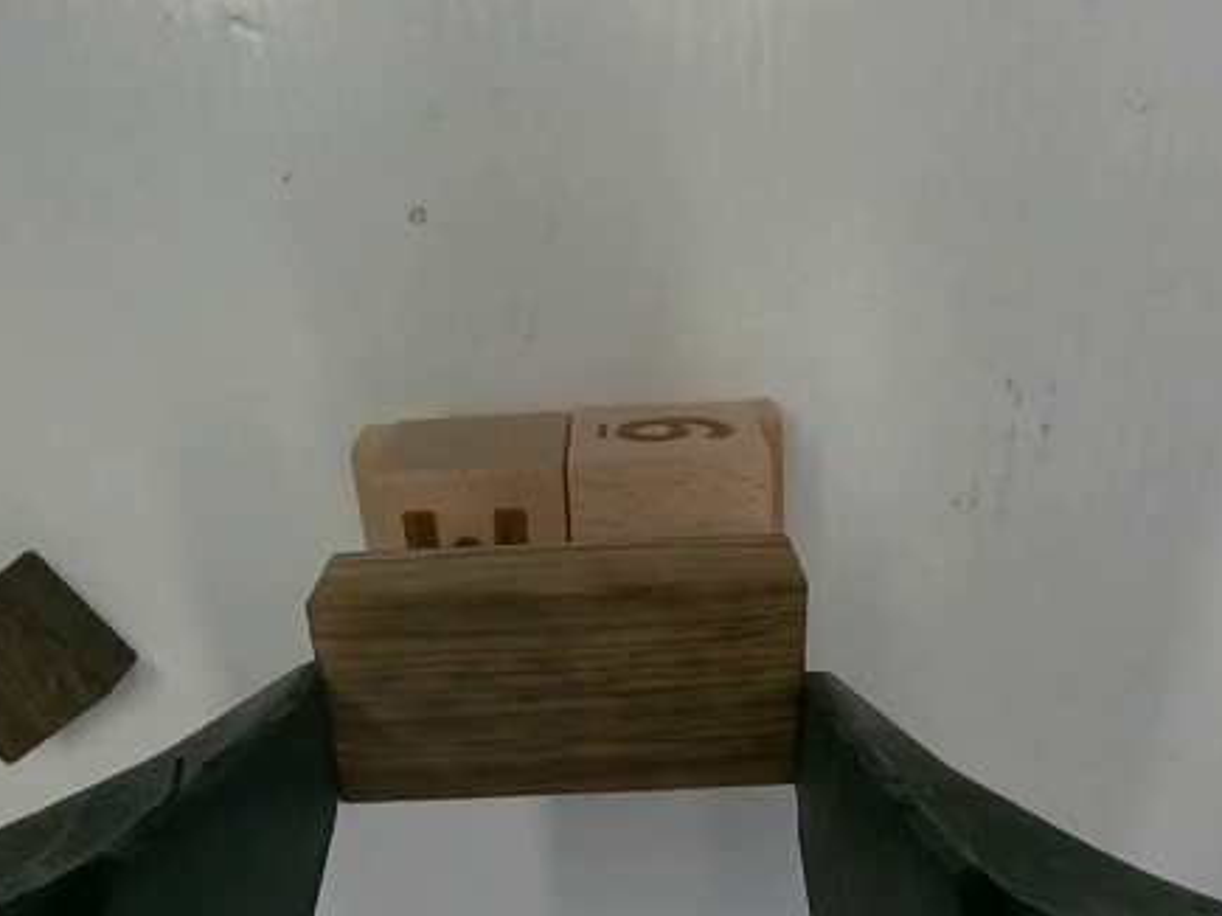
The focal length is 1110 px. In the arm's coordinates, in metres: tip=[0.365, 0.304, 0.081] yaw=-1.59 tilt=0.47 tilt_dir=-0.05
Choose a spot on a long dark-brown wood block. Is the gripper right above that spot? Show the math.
Long dark-brown wood block: pixel (18, 658)
Where the gripper would land: (568, 690)
Error right in the image ≈ -0.106 m
Error up in the image ≈ -0.024 m (measured in the arm's xy plane; from this camera angle, the point appears above the landing spot)
Image right, in the arm's axes = (cos(yaw), sin(yaw)) = (cos(-1.59), sin(-1.59)) = (-0.019, -1.000)
Image up, in the arm's axes = (-sin(yaw), cos(yaw)) = (1.000, -0.019)
Move = error right * image right + error up * image up = -0.106 * (-0.019, -1.000) + (-0.024) * (1.000, -0.019) = (-0.022, 0.106) m
Goal = tip + move = (0.365, 0.304) + (-0.022, 0.106) = (0.343, 0.410) m
Distance to move = sqrt((-0.022)^2 + 0.106^2) = 0.108 m
Lined up (within 0.02 m)? 0.108 >= 0.02, so no
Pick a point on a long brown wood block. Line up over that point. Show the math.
Long brown wood block: pixel (543, 670)
Where the gripper would land: (568, 690)
Error right in the image ≈ -0.002 m
Error up in the image ≈ 0.010 m
Image right, in the arm's axes = (cos(yaw), sin(yaw)) = (cos(-1.59), sin(-1.59)) = (-0.019, -1.000)
Image up, in the arm's axes = (-sin(yaw), cos(yaw)) = (1.000, -0.019)
Move = error right * image right + error up * image up = -0.002 * (-0.019, -1.000) + 0.010 * (1.000, -0.019) = (0.010, 0.002) m
Goal = tip + move = (0.365, 0.304) + (0.010, 0.002) = (0.375, 0.306) m
Distance to move = sqrt(0.010^2 + 0.002^2) = 0.010 m
Lined up before the move (within 0.02 m)? 0.010 < 0.02, so yes
